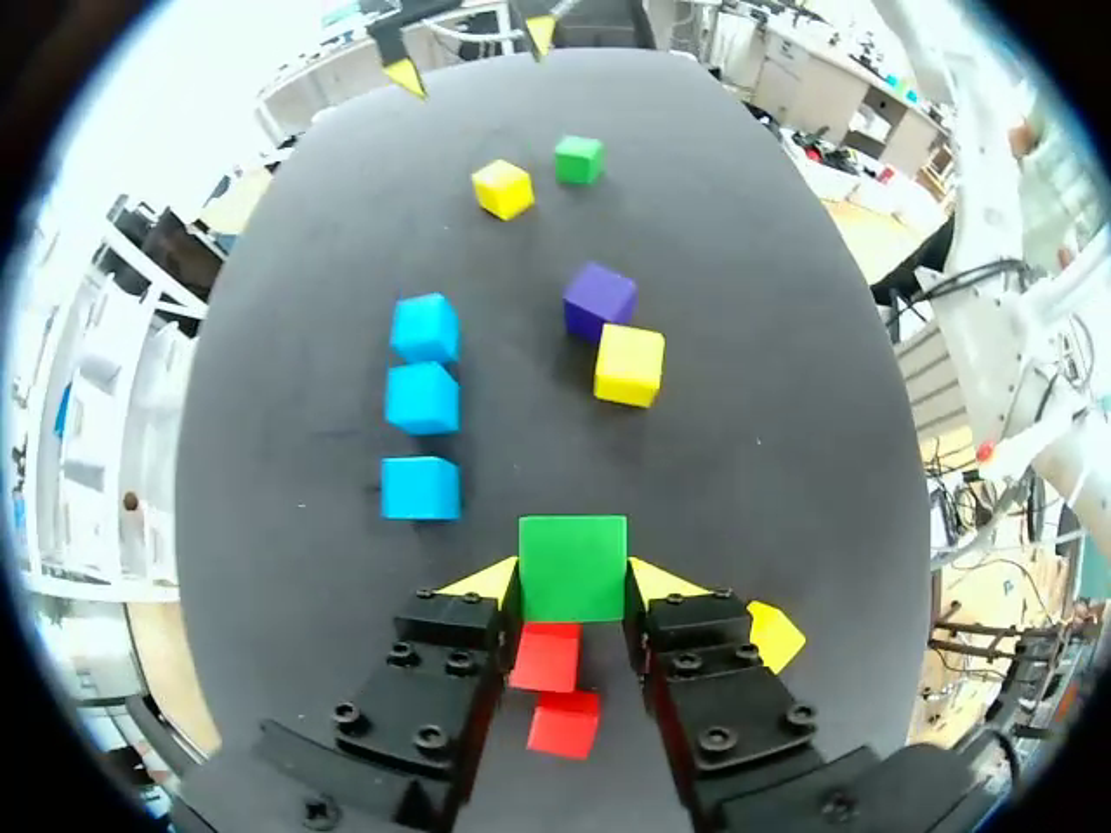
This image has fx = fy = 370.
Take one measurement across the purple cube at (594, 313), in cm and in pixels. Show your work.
True size ≈ 4.2 cm
Edge pixels: (585, 339), (611, 270)
Size in the image = sqrt((611 - 585)^2 + (339 - 270)^2) = 74 px
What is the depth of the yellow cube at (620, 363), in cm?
18.2
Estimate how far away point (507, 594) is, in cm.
8.8
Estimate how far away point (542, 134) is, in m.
0.28
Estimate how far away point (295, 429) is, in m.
0.21
